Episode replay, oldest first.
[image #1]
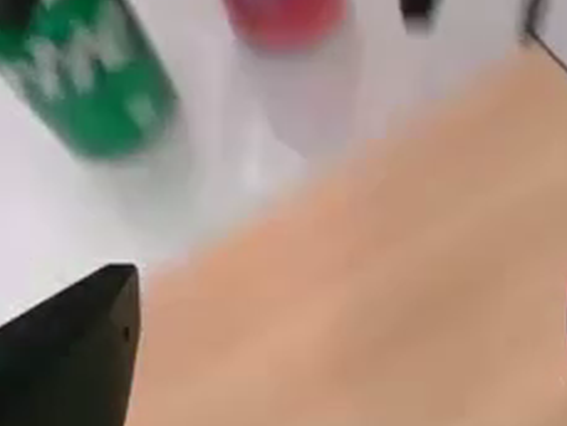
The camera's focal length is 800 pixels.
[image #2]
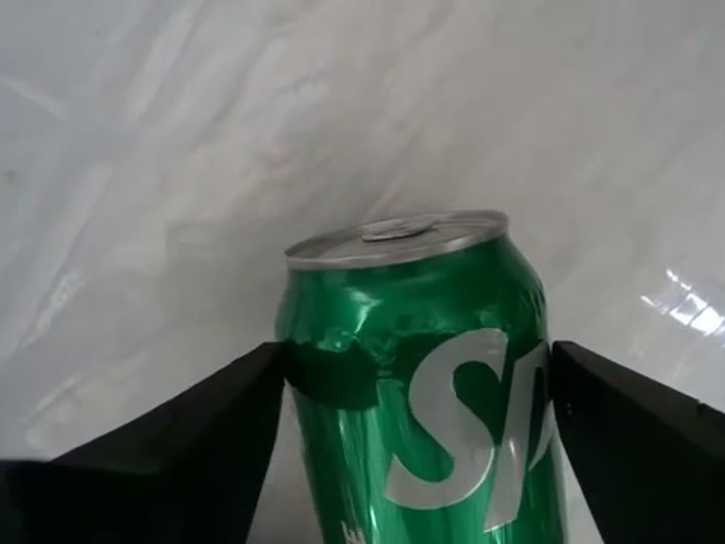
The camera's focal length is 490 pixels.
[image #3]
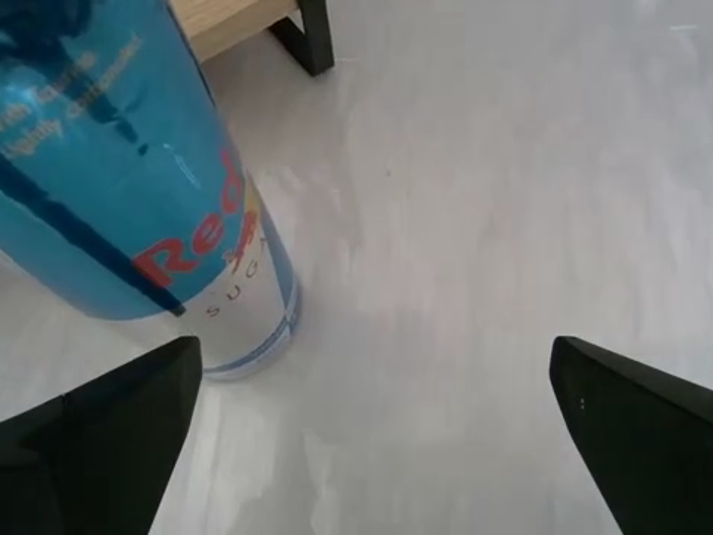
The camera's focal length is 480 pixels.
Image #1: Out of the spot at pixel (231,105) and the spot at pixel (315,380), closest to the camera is the spot at pixel (315,380).
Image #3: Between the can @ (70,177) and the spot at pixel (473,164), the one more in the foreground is the can @ (70,177).
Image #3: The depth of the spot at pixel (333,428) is 15 cm.
